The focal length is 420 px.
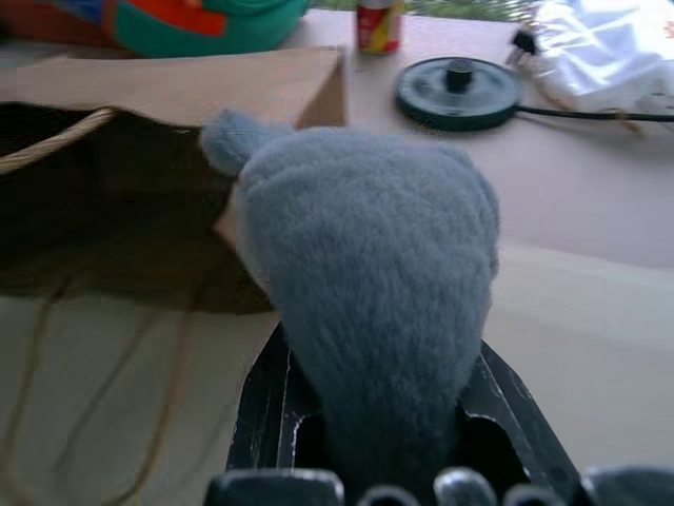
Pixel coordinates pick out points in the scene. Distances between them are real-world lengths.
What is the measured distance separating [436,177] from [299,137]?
2.8cm

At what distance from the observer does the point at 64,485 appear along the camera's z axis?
177 millimetres

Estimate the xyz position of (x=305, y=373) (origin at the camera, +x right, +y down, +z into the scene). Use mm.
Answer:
(-4, 18, 61)

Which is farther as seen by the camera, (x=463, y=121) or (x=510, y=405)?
(x=463, y=121)

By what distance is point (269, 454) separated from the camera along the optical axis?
54 mm

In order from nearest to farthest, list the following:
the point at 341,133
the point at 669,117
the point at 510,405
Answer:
the point at 510,405
the point at 341,133
the point at 669,117

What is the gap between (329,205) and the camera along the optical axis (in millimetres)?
65

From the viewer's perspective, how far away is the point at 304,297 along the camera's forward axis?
2.38 inches

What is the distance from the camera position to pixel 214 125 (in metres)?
0.104

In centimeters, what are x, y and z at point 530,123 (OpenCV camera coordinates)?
(16.9, -10.9, 35.0)

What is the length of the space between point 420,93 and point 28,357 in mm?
347

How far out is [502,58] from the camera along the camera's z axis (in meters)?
0.432

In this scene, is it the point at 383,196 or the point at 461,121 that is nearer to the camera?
the point at 383,196

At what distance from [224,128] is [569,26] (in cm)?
41.7

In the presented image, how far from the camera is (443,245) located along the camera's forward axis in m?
0.063

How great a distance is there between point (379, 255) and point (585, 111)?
0.379 m

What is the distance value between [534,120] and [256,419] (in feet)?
1.226

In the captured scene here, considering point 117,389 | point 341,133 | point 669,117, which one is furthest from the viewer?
point 669,117

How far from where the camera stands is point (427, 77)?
0.386 m

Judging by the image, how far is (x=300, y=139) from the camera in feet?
0.262

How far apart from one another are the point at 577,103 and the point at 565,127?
0.092 feet

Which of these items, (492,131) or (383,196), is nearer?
(383,196)

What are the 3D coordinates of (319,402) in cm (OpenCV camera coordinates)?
(-0.2, 2.1, 5.9)
